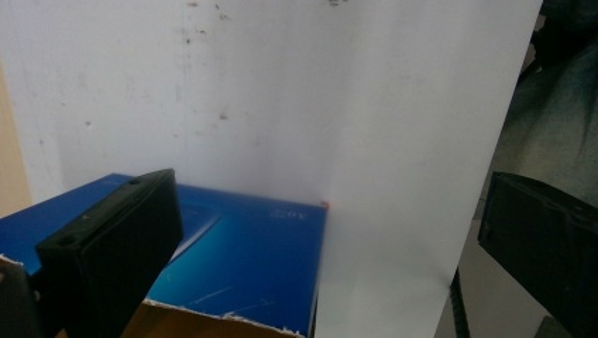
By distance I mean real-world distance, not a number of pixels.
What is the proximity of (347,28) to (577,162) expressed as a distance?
12.56 inches

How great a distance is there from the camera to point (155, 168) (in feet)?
1.088

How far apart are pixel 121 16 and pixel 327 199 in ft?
0.865

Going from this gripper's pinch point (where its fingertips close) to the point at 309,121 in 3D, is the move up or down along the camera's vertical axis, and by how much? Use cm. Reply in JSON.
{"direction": "up", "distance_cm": 5.2}

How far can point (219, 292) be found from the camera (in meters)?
0.190

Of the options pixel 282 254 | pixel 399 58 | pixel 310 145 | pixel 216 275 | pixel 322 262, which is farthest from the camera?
pixel 322 262

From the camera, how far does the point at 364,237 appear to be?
32.0cm

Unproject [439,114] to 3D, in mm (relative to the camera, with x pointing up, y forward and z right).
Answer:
(48, 271, 124)

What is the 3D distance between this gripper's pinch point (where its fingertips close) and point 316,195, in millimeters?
201

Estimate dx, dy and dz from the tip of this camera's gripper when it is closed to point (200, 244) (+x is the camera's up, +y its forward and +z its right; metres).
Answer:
(-0.050, 0.120, -0.085)

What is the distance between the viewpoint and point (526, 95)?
1.329ft

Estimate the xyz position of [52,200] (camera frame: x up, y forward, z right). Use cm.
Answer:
(-2.8, 26.8, -21.7)

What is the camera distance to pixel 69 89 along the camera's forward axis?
1.039 ft

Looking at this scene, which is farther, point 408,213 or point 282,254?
point 408,213

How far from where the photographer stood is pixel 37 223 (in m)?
0.234

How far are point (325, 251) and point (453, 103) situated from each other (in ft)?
0.635

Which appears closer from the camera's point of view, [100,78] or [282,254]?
[282,254]

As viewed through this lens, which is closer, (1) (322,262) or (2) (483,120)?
(2) (483,120)

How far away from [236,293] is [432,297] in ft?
0.787

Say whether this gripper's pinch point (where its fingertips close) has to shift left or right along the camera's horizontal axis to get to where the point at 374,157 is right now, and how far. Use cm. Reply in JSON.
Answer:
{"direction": "right", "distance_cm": 6.2}

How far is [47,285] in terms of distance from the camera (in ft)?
0.188

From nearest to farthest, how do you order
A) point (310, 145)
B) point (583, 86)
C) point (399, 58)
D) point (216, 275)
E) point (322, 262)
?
point (216, 275) < point (399, 58) < point (310, 145) < point (322, 262) < point (583, 86)

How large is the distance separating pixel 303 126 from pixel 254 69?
6.9 centimetres

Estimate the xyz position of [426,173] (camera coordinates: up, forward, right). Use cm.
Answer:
(-0.4, 29.0, 12.0)

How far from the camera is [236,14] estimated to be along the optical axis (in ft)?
0.887

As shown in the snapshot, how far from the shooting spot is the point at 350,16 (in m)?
0.258

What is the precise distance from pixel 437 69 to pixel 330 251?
20.6 cm
